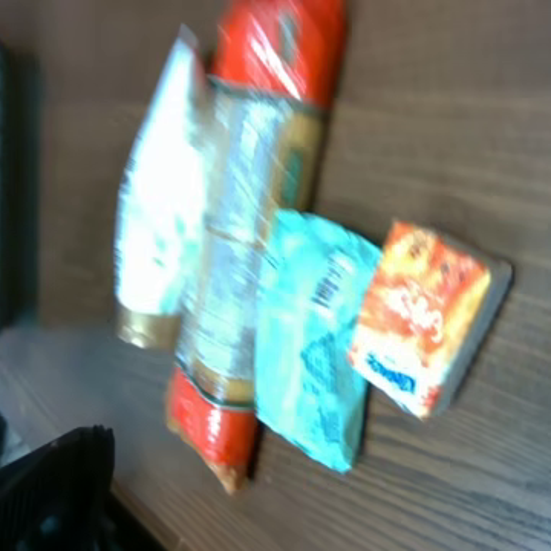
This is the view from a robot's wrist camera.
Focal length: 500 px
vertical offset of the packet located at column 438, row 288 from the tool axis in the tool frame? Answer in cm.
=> 2.2 cm down
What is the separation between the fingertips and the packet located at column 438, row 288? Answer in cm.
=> Around 12.6 cm
